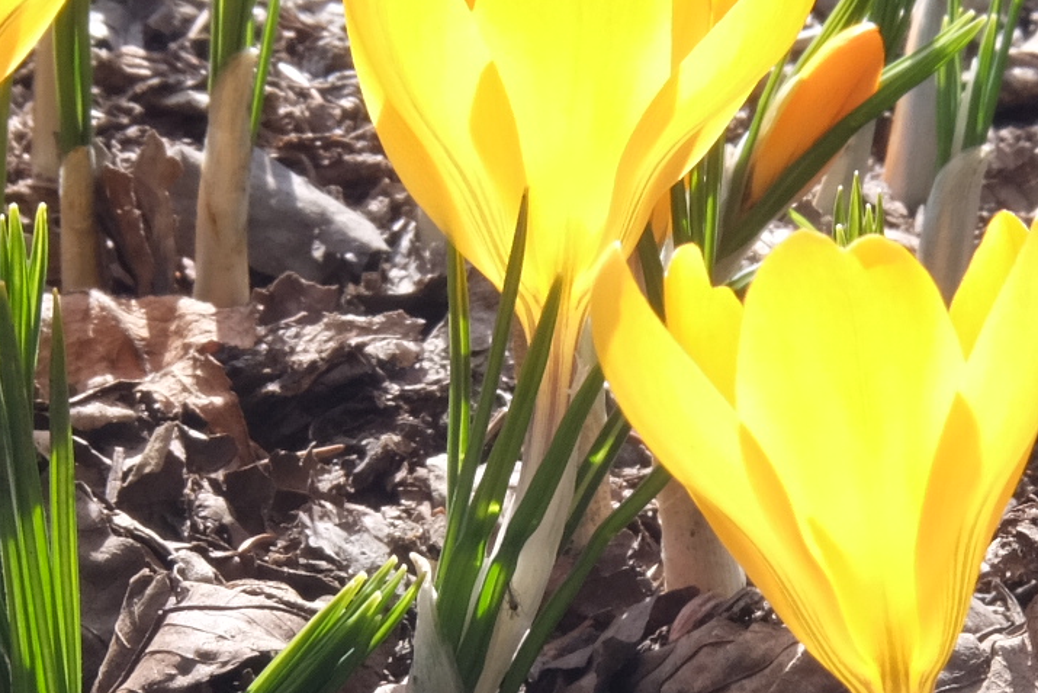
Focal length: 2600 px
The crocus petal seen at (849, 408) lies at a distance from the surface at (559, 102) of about 2 inches.
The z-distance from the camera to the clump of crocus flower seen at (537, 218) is 10 inches.
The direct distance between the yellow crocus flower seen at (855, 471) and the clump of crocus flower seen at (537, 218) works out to 2 inches.
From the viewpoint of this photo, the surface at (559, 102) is 10 inches away.
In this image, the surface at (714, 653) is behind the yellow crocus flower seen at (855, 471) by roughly 4 inches.
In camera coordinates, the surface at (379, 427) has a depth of 16 inches.
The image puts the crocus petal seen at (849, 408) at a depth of 9 inches.
